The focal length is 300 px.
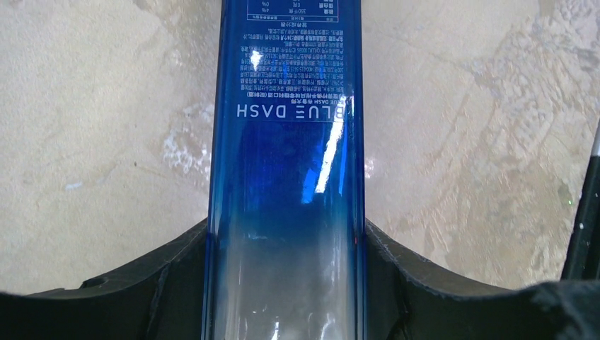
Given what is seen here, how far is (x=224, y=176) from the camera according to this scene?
0.113 m

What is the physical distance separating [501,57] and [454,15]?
5.1 centimetres

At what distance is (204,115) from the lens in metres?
0.192

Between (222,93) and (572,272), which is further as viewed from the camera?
(572,272)

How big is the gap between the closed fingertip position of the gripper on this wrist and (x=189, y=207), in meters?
0.070

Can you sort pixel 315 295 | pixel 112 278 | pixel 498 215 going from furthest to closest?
pixel 498 215 → pixel 315 295 → pixel 112 278

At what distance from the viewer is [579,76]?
10.11 inches

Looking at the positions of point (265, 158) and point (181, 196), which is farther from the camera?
point (181, 196)

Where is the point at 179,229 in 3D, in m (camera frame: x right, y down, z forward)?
(-0.074, 0.033, 0.180)

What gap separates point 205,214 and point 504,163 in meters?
0.219

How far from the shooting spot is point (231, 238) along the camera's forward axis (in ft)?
0.359

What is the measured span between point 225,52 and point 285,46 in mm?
24

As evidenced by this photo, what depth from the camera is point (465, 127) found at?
0.228m

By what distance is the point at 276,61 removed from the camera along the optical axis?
0.391 feet

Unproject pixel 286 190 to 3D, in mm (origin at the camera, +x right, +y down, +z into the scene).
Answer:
(-7, 7, 113)

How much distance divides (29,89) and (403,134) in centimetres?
23.6

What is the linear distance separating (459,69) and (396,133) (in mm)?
78

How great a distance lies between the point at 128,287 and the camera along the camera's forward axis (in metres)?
0.068

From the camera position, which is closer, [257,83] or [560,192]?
[257,83]

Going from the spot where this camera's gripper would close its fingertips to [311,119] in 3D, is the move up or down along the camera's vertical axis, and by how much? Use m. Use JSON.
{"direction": "up", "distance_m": 0.045}

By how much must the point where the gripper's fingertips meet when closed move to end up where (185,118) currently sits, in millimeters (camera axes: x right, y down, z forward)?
(-67, -58, 42)

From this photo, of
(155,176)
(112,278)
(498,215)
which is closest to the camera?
(112,278)

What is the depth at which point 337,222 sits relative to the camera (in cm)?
11.3

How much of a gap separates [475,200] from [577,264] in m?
0.093

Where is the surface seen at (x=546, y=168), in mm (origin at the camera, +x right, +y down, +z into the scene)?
(190, -3, 236)

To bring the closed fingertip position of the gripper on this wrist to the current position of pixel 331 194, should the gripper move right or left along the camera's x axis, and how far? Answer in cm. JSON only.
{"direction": "right", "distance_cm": 1.8}

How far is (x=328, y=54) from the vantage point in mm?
121
